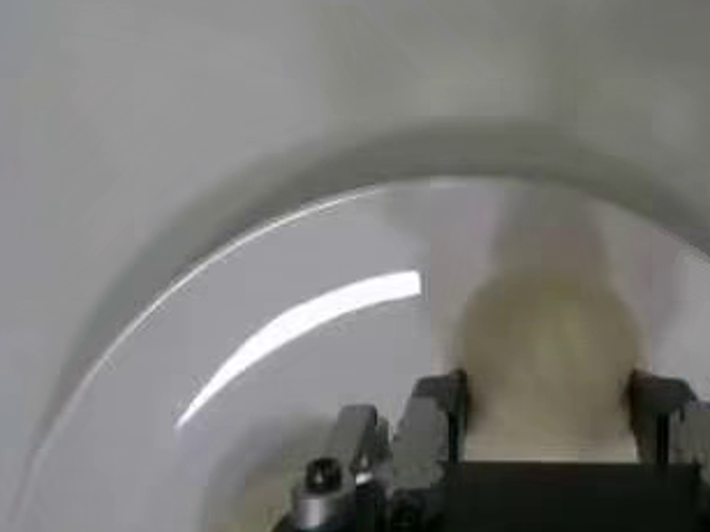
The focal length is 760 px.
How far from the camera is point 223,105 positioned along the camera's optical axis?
1.033 feet

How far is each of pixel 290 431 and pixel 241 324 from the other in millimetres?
47

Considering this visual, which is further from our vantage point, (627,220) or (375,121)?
(375,121)

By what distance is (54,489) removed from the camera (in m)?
0.307

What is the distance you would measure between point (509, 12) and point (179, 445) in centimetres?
21.4

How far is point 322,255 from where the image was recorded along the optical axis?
0.964 ft

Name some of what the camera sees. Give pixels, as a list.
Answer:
- smooth cream baozi (544, 350)

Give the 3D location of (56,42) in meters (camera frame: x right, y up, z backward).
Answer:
(-0.114, 0.088, -0.320)

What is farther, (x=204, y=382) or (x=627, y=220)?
(x=204, y=382)

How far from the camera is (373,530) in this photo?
148mm

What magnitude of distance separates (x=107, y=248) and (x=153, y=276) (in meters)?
0.021

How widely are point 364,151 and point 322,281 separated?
2.19 inches

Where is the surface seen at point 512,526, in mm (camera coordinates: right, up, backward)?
(30, -49, -143)

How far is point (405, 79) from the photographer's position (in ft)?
1.008

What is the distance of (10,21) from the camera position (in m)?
0.321

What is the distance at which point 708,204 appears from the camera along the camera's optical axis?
297 millimetres

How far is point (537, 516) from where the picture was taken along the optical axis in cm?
14.7
